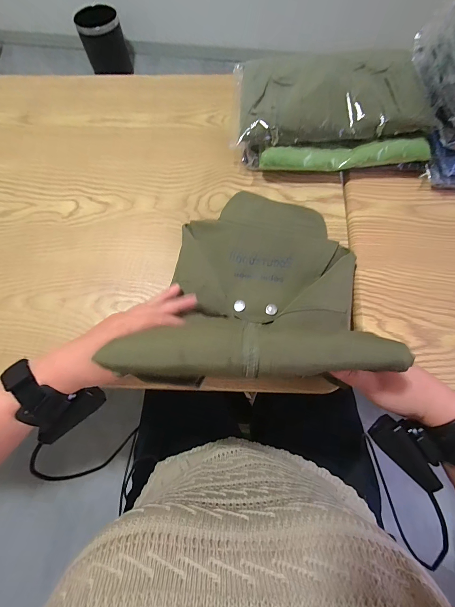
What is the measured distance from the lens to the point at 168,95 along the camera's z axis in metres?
0.566

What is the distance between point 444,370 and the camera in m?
0.354

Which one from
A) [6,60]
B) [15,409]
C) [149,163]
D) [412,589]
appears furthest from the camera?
[6,60]

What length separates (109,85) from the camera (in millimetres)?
592

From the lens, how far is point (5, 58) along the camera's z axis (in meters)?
1.934

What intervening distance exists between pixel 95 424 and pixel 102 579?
2.923 feet

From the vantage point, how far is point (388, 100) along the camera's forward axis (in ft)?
1.396

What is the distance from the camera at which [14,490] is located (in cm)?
96.1

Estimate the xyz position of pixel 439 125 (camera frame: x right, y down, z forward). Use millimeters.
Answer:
(293, -247, 408)

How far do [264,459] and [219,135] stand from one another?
0.511m

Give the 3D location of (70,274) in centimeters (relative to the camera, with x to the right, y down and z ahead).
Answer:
(-22.4, -4.2, 42.2)

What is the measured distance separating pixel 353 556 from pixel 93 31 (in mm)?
2224

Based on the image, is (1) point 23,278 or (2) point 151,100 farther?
(2) point 151,100

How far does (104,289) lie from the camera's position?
0.415 meters

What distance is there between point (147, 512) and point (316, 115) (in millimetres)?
512

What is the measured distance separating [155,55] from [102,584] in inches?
100.75

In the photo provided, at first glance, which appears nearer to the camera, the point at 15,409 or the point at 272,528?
the point at 272,528

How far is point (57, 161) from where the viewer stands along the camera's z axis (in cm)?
50.2

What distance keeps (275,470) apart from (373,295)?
25.3 cm

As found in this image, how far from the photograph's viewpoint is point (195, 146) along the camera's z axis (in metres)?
0.509

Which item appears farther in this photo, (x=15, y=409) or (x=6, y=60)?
(x=6, y=60)

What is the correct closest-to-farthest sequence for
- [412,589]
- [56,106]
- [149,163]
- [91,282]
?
[412,589] < [91,282] < [149,163] < [56,106]

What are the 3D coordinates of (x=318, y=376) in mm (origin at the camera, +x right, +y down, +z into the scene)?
(113, 91, 365)
